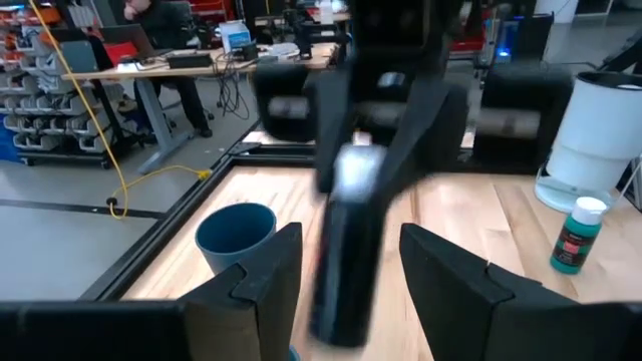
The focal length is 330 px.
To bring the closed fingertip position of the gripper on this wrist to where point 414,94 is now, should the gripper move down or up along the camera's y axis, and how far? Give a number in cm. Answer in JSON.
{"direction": "up", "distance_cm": 6.6}

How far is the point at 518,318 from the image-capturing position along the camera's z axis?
51mm

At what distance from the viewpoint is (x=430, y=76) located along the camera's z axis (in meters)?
0.172

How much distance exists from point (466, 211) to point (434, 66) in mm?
390

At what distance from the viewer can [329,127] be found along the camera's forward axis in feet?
0.559

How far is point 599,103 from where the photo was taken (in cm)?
41.7

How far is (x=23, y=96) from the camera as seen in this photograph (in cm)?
246.0

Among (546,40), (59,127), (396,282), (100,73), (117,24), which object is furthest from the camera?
(546,40)

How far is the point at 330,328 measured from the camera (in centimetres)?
14.0

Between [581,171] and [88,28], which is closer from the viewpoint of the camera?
[581,171]

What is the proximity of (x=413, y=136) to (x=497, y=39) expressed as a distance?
14.014 ft

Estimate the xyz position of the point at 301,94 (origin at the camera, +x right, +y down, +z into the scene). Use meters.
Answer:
(-0.015, -0.061, 0.225)

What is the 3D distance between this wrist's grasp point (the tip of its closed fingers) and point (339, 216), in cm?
3.0

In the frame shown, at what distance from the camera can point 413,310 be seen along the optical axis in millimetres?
381

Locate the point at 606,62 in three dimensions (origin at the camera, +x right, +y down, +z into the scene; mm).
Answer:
(426, -182, 484)

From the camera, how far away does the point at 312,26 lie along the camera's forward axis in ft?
6.271

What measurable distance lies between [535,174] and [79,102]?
293.5 cm

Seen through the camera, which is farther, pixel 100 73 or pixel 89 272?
pixel 100 73

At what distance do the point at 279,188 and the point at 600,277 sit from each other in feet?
1.640

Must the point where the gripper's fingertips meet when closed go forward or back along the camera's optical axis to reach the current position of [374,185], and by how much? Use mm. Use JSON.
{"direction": "forward", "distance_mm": 33}

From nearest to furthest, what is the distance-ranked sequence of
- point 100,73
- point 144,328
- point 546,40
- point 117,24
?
point 144,328 → point 100,73 → point 117,24 → point 546,40

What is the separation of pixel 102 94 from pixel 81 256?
1.395 metres

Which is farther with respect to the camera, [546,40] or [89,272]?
[546,40]

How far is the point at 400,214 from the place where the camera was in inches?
21.04

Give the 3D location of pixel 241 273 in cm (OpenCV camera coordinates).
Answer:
(-1.8, 2.0, 7.0)

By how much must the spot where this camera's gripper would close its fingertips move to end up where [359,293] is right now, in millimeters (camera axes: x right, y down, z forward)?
(5, 28, 30)

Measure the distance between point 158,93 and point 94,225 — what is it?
4.029 ft
